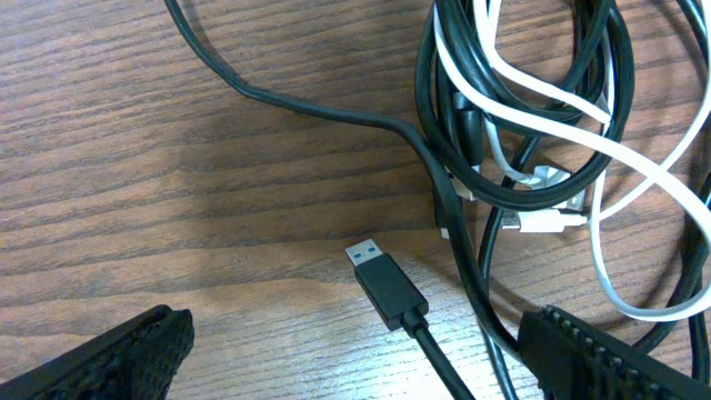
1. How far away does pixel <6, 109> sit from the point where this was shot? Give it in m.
Roughly 0.157 metres.
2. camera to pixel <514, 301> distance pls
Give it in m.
Roughly 0.145 metres.
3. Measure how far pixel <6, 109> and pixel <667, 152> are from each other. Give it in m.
Roughly 0.282 metres.
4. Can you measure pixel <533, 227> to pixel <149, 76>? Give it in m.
Roughly 0.172 metres.
